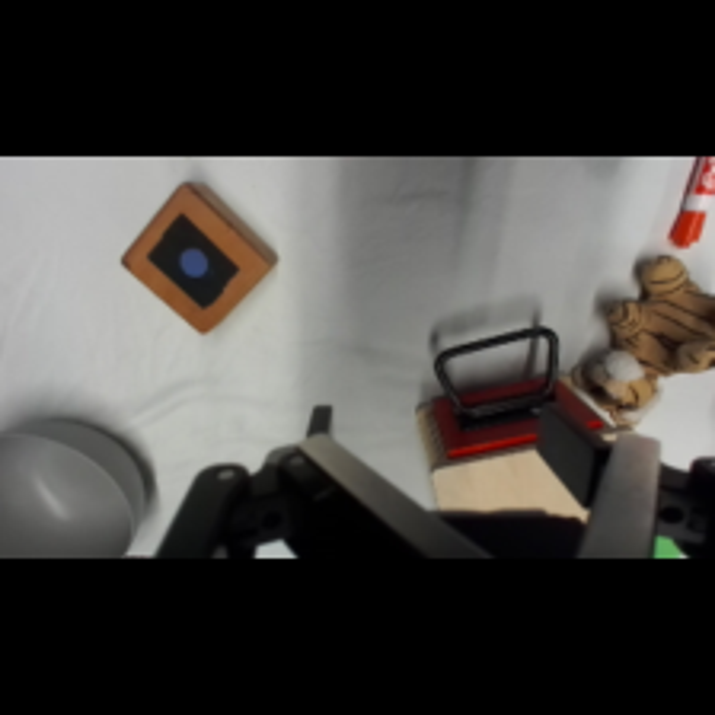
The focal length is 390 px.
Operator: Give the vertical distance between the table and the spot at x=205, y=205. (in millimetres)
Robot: 36 mm
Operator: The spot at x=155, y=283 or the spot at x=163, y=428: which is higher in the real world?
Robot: the spot at x=155, y=283
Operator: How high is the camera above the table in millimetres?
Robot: 360 mm
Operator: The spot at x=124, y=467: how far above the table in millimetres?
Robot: 28 mm
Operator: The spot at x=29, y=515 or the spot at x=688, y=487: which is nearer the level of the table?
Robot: the spot at x=29, y=515
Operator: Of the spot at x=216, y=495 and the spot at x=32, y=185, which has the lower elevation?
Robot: the spot at x=32, y=185
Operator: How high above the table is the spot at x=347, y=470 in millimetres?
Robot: 279 mm
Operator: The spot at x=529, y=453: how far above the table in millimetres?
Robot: 108 mm
